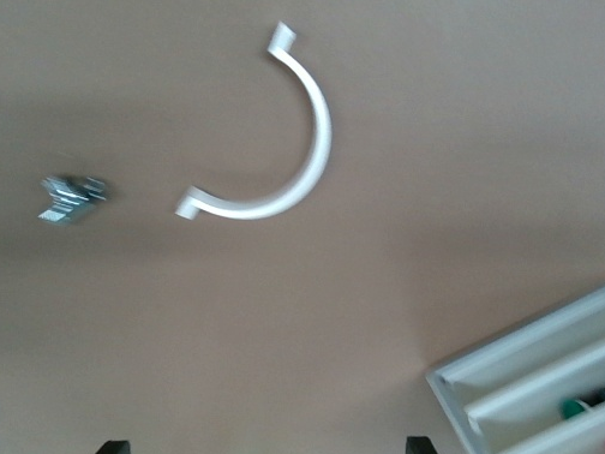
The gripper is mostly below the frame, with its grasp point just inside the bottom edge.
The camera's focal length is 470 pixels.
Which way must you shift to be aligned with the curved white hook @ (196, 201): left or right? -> left
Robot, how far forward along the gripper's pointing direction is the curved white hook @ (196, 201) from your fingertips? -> 292 mm
